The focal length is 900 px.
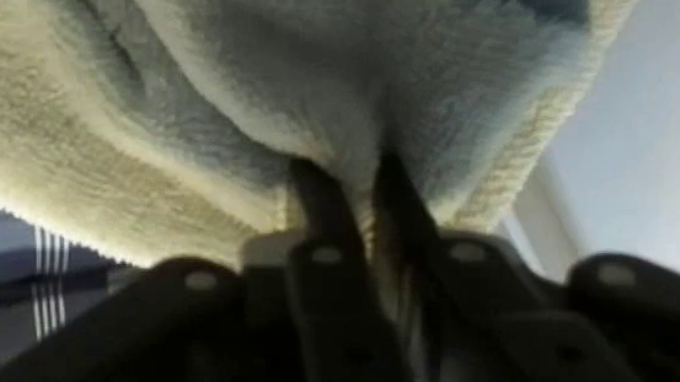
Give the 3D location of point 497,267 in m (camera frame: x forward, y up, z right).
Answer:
(0.131, -0.010, 0.021)

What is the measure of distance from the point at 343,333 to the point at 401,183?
0.05 meters

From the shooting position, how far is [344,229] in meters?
0.14

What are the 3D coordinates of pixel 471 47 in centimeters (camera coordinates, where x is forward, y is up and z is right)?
(15.9, 2.5, 2.2)

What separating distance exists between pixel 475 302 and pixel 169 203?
0.07 metres

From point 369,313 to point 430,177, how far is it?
54mm

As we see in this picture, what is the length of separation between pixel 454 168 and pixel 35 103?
7.5 centimetres

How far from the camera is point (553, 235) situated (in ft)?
5.08

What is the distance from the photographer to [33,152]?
0.16 m

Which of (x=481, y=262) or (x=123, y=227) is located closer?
(x=481, y=262)

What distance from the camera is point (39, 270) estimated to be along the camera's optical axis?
3.597 ft

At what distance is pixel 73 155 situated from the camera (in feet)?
0.53

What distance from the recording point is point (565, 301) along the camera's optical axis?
0.419ft

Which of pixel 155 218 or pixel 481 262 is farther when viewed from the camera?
pixel 155 218

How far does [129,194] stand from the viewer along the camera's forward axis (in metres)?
0.16

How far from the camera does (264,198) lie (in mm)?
159

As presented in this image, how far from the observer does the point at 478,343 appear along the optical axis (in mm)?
113

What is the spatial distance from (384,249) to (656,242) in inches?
49.26

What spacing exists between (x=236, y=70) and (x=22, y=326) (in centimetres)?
103.1

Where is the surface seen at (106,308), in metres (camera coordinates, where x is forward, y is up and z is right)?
(0.111, -0.015, -0.029)
